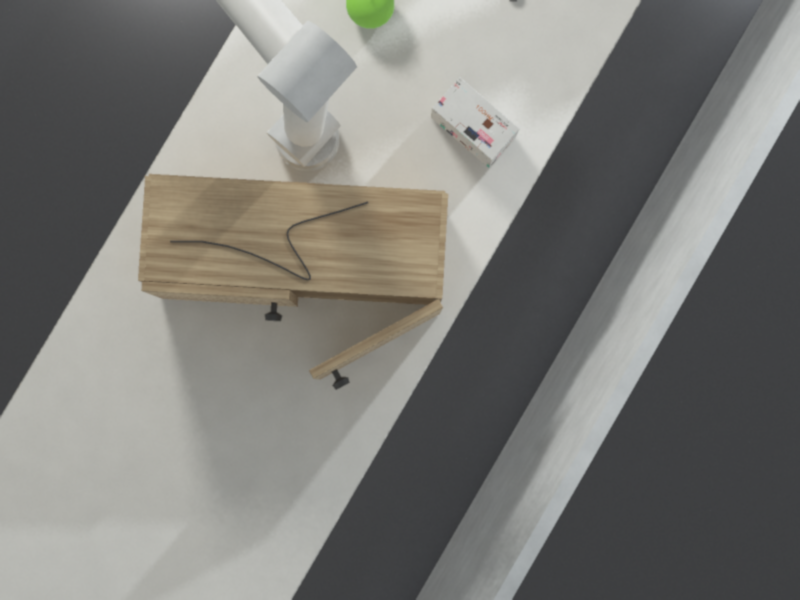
How far does the box near [474, 122] lie from the point of view of this shot, in m? Reply in plain English.
Close to 2.25 m.
How far would I have to move to get from the box near [474, 122] to the surface at [242, 252] in a straight line, in m? Reply in plain English.
Somewhere around 0.41 m.
Could you check if the surface at [471, 145] is closer to the camera than 1 m? Reply YES or NO.
NO
what depth is the surface at [386, 195] at
[m] Reply in plain English.
Roughly 2.13 m.
What distance separates the surface at [242, 252] from the camera, in m? Reply in plain English.
Roughly 2.13 m.
Give the range difference of the surface at [733, 476] relative to the surface at [354, 272]. [m] Reply in plain English.
Just about 0.90 m.
